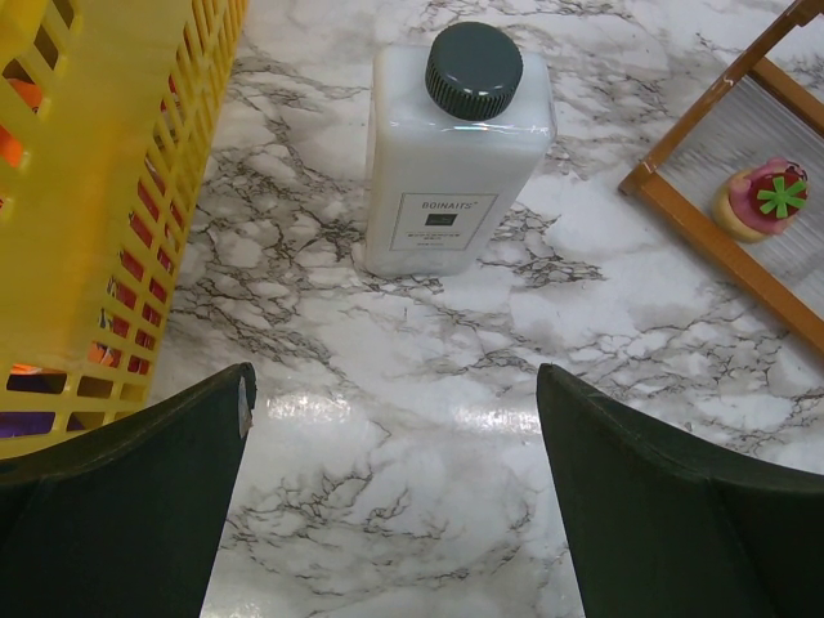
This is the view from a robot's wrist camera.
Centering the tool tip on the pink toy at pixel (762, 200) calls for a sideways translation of twenty-four centimetres right.
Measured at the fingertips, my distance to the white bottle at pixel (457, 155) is eleven centimetres.
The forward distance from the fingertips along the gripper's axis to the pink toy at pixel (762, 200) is nineteen centimetres.
